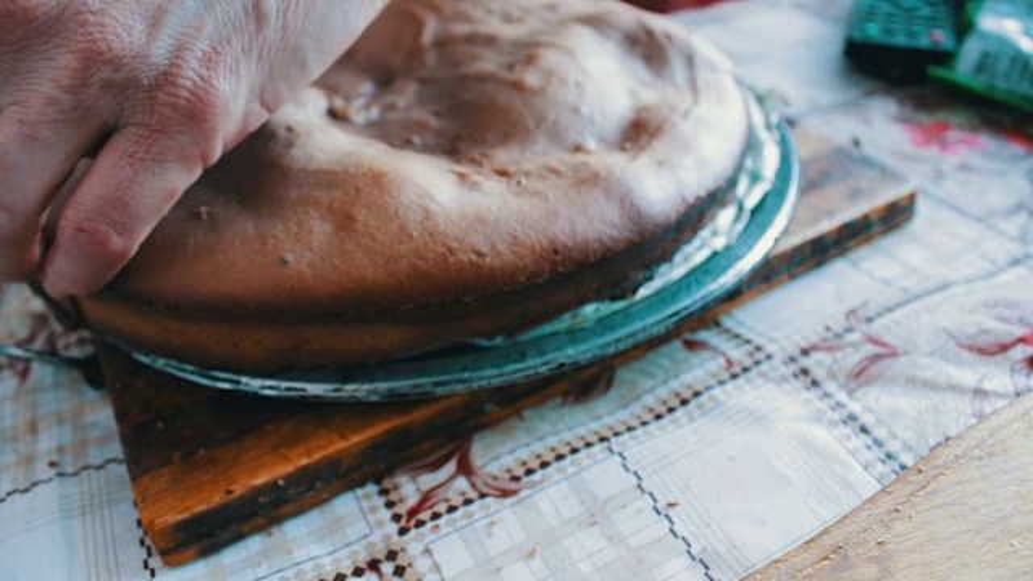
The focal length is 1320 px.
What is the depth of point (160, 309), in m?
0.503
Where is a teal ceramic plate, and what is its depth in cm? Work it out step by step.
Position in the image: (585, 325)
Edges: (158, 368), (798, 199)
Size in the image = sqrt((798 - 158)^2 + (368 - 199)^2) = 662 px
Physical size ≈ 26.5 cm
Depth = focal length * physical size / size in the image = 1320 * 26.5 / 662 = 52.8 cm
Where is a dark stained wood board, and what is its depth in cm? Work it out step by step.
Position in the image: (352, 447)
Edges: (139, 499), (914, 196)
Size in the image = sqrt((914 - 139)^2 + (499 - 196)^2) = 832 px
Physical size ≈ 32.6 cm
Depth = focal length * physical size / size in the image = 1320 * 32.6 / 832 = 51.7 cm
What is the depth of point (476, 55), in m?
0.583
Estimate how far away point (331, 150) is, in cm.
52.2
